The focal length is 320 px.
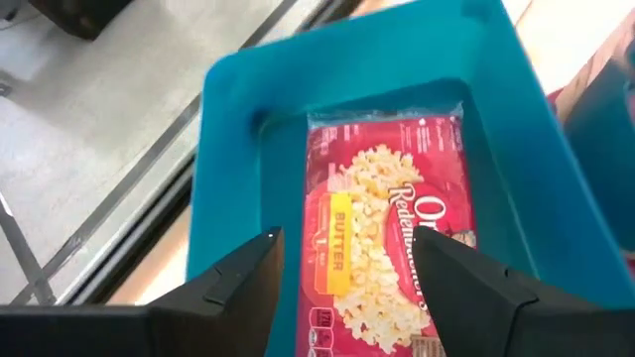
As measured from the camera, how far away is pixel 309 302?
187 millimetres

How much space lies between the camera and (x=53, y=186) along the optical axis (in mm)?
1679

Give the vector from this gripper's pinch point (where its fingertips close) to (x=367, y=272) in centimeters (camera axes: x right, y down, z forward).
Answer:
(1.7, 3.3, 7.3)

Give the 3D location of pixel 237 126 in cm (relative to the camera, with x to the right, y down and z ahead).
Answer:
(-6.1, -4.1, 23.8)

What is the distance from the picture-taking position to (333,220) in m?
0.199

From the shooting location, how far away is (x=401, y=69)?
0.228m

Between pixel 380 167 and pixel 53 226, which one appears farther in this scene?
pixel 53 226

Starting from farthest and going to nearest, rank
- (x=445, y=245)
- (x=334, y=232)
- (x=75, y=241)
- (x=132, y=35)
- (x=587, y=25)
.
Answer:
(x=132, y=35), (x=75, y=241), (x=587, y=25), (x=334, y=232), (x=445, y=245)

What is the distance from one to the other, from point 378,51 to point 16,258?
208.8 cm

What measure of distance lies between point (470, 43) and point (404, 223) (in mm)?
125

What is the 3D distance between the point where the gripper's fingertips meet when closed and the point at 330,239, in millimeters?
87

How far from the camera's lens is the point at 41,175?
5.712 ft

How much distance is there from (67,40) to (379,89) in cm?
279.5

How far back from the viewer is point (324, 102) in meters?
0.252

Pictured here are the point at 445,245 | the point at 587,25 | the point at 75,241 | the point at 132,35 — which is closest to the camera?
the point at 445,245

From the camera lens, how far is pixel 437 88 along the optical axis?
0.233 m

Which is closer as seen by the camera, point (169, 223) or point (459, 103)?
point (459, 103)

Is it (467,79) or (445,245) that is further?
(467,79)

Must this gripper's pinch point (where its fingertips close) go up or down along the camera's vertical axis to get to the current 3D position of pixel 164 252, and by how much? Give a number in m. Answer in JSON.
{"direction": "down", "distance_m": 0.035}

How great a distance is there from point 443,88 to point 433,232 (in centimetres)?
16.7

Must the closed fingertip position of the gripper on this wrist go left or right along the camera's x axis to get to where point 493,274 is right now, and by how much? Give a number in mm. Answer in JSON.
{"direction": "right", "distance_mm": 28}

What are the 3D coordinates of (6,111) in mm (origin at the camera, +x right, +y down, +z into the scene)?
(-2058, -458, 2089)

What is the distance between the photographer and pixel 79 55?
2.079 meters

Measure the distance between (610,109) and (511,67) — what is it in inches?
2.03

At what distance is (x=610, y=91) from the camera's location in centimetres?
13.5

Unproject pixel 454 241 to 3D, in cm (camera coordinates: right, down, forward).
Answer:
(3.8, 1.7, 9.1)

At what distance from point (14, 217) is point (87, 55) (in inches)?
42.55
